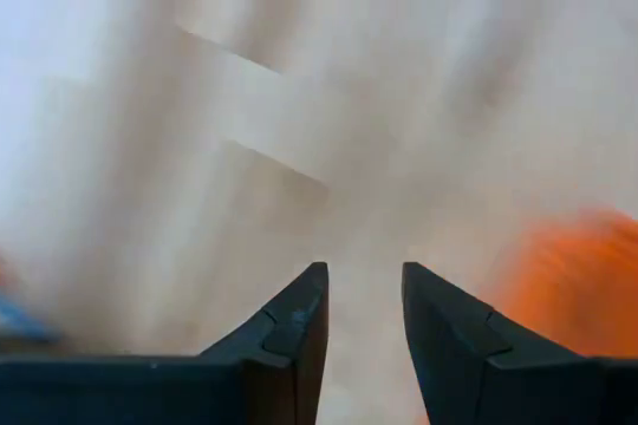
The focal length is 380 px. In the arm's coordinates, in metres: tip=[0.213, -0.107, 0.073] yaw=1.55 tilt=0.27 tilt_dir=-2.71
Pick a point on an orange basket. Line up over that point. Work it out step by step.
Orange basket: pixel (606, 289)
Where the gripper would land: (376, 235)
Error right in the image ≈ 0.115 m
Error up in the image ≈ -0.026 m
Image right, in the arm's axes = (cos(yaw), sin(yaw)) = (cos(1.55), sin(1.55)) = (0.021, 1.000)
Image up, in the arm's axes = (-sin(yaw), cos(yaw)) = (-1.000, 0.021)
Move = error right × image right + error up × image up = 0.115 × (0.021, 1.000) + (-0.026) × (-1.000, 0.021) = (0.028, 0.114) m
Goal = tip + move = (0.213, -0.107) + (0.028, 0.114) = (0.241, 0.007) m
Length of the move = √(0.028² + 0.114²) = 0.117 m
Already lined up (within 0.02 m)? 0.117 ≥ 0.02, so no
